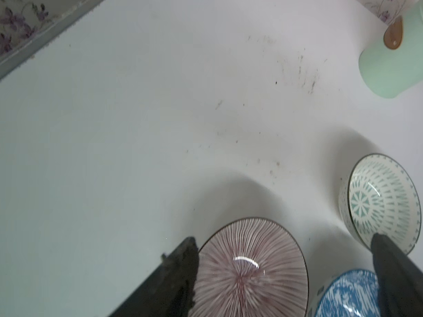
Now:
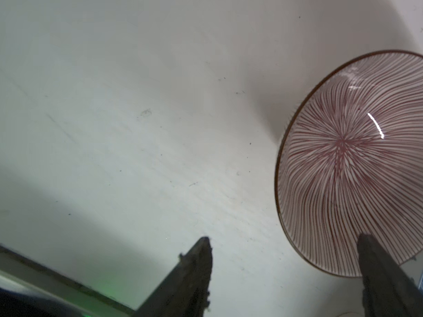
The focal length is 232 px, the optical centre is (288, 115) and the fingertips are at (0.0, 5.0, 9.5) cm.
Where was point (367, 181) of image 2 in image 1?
[265, 300]
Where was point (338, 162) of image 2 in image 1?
[241, 295]
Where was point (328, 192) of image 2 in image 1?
out of view
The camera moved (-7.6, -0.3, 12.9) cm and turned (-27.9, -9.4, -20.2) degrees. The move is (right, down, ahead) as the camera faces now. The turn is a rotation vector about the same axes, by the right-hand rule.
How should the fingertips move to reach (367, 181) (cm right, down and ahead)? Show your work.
Match in image 1: (265, 300)
Lens distortion: small
Without the rotation = (265, 300) rotated by (27.9, 9.4, 20.2) degrees = (272, 150)
Shift in x = 272 - 367 = -95 px
Pixels from centre = 272 - 288 = -16 px
Depth = (focal length * move right - pixels from centre * move ahead) / shift = (232 * (-7.6) - (-16) * 12.9) / (-95) = (-1763.2 - (-206.4)) / (-95) = -1556.8 / (-95) = 16.4 cm
Right of the camera: about 5.6 cm
Down from the camera: about 4.3 cm
From the fingertips = (right, down, depth) - fingertips = (5.6, 4.3, 16.4) - (0.0, 5.0, 9.5) = (5.6, -0.7, 6.9) cm
Between the fingers? no
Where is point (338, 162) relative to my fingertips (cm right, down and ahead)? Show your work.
Match in image 1: (241, 295)
Lens distortion: small
Without the rotation = (241, 295) rotated by (27.9, 9.4, 20.2) degrees = (255, 140)
Shift in x = 255 - 338 = -83 px
Pixels from centre = 255 - 288 = -33 px
Depth = (focal length * move right - pixels from centre * move ahead) / shift = (232 * (-7.6) - (-33) * 12.9) / (-83) = (-1763.2 - (-425.7)) / (-83) = -1337.5 / (-83) = 16.1 cm
Right of the camera: about 3.5 cm
Down from the camera: about 3.1 cm
From the fingertips = (right, down, depth) - fingertips = (3.5, 3.1, 16.1) - (0.0, 5.0, 9.5) = (3.5, -1.9, 6.6) cm
Between the fingers? no
